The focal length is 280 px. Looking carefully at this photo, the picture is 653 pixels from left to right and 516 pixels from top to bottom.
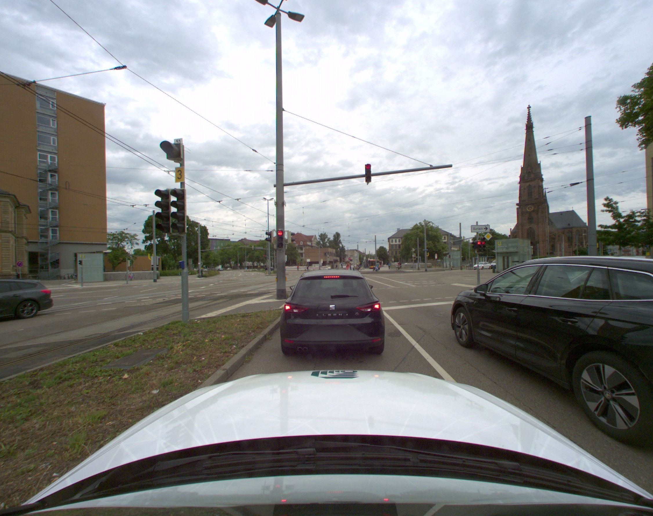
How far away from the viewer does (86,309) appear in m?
12.0

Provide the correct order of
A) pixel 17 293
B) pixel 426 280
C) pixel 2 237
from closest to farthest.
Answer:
pixel 17 293 → pixel 426 280 → pixel 2 237

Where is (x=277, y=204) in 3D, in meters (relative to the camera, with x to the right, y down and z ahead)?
(-2.27, -2.43, 13.16)

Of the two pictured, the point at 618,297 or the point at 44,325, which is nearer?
the point at 618,297

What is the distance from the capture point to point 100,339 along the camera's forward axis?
656 cm

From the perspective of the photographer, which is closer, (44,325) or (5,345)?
(5,345)

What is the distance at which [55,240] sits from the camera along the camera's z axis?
56.1 metres

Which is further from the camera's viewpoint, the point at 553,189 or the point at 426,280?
the point at 426,280

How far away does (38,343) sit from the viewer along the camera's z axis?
629cm

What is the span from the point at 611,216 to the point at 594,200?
5.92m

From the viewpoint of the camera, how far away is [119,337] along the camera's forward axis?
6.62 metres

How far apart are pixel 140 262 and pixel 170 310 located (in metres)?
72.2

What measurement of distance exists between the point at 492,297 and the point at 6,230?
165 feet

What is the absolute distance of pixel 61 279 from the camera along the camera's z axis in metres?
57.9

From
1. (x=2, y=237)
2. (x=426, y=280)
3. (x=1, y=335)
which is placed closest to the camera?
(x=1, y=335)

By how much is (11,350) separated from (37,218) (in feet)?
233

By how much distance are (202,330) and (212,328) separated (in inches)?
10.7

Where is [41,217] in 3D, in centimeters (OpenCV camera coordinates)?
(-5452, -763, 5516)

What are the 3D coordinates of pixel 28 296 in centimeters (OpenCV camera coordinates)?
(-1066, 139, 1026)

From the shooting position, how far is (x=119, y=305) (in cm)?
1337

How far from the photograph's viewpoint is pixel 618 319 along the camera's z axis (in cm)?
238

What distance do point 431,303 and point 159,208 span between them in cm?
962

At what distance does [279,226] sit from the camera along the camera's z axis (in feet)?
43.1
